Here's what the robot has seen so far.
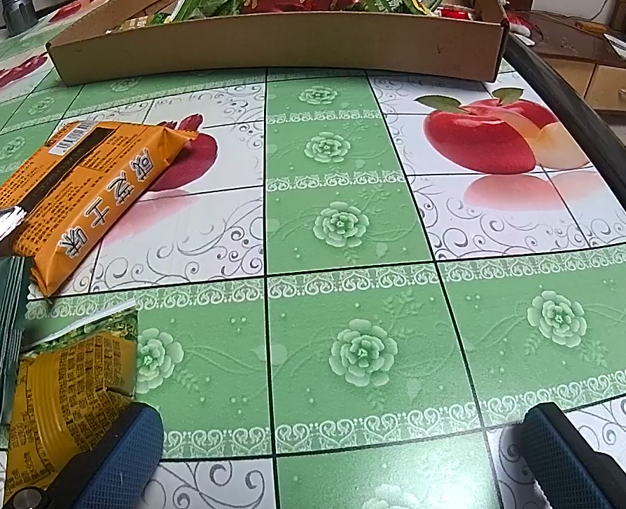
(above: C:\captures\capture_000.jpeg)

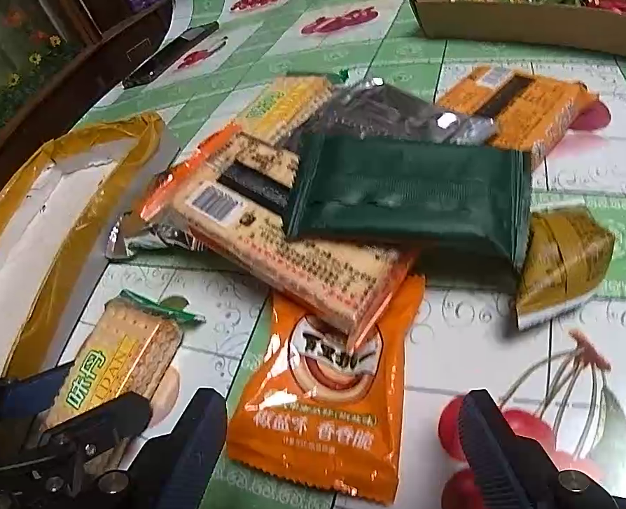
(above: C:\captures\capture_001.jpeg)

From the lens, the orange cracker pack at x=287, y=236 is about 16.9 centimeters away.
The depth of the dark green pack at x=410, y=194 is 16.1 centimeters.
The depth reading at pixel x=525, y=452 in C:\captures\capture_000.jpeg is 9.7 centimeters.
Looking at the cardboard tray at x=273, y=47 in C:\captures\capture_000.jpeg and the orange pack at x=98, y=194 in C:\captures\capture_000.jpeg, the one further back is the cardboard tray.
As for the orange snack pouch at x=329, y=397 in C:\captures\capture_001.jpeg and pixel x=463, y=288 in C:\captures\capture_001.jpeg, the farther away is pixel x=463, y=288 in C:\captures\capture_001.jpeg.
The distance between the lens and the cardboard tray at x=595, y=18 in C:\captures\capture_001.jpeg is 22.5 centimeters.
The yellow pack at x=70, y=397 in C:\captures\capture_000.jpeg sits 9.6 centimeters from the camera.
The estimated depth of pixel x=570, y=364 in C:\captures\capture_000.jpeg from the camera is 11.7 centimeters.
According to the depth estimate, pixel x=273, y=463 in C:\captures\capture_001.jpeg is 13.8 centimeters from the camera.
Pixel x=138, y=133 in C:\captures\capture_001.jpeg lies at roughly 33.8 centimeters from the camera.
